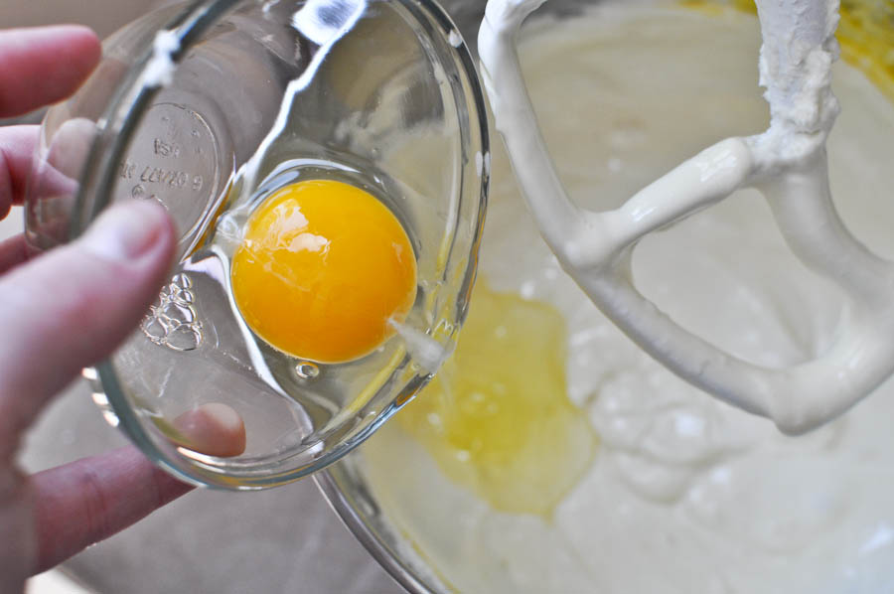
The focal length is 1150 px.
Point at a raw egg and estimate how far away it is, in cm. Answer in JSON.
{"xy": [324, 271], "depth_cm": 23.8}
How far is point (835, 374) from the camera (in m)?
0.26
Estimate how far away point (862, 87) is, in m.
0.31
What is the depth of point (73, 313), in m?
0.19
